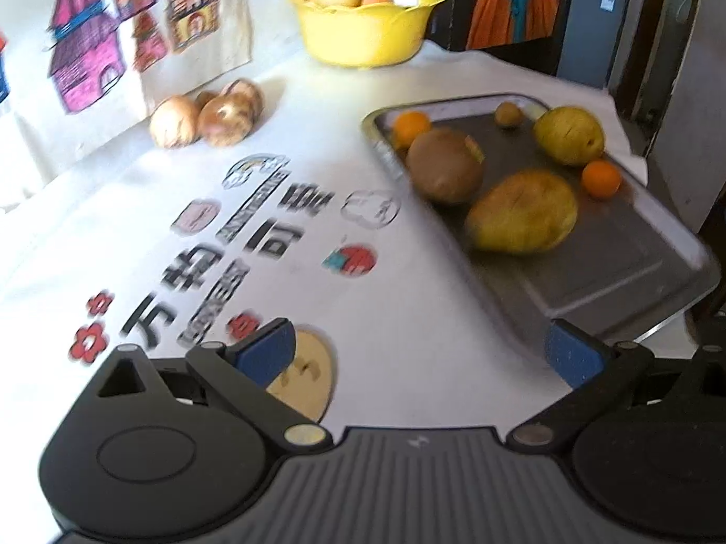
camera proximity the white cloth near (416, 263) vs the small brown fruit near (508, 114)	the white cloth
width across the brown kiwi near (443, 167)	56 millimetres
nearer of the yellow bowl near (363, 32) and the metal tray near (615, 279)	the metal tray
